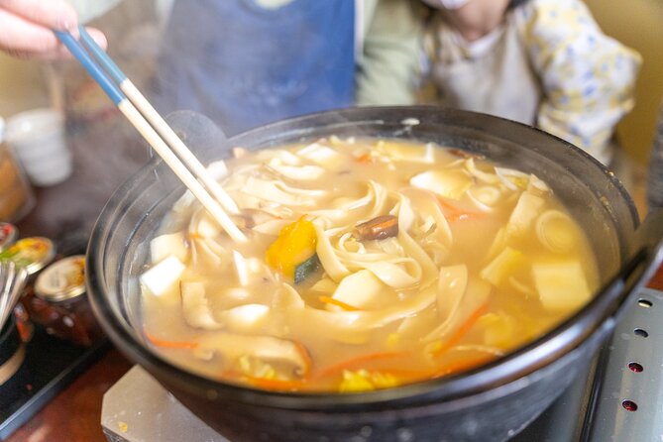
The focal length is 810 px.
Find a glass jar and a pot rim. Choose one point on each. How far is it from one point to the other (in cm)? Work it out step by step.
Glass jar: pixel (63, 301), depth ≈ 63.3 cm
Pot rim: pixel (386, 395), depth ≈ 38.2 cm
Offset across the image ≈ 23.6 cm
Depth offset = 63.3 − 38.2 = 25.1 cm
Straight-line distance = √(offset across the image² + depth offset²) = √(23.6² + 25.1²) = 34.5 cm
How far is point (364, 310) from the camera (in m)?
0.52
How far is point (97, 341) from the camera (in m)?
0.65
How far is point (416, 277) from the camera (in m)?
0.54
